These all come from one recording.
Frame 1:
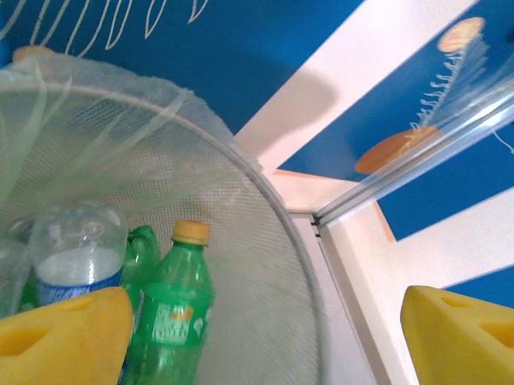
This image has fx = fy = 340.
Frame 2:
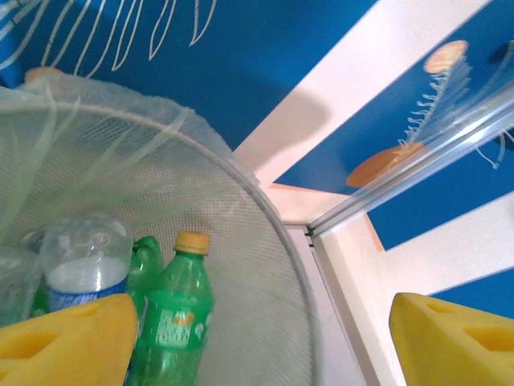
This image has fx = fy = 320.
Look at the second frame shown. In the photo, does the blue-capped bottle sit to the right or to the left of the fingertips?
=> left
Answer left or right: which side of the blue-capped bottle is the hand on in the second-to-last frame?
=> right
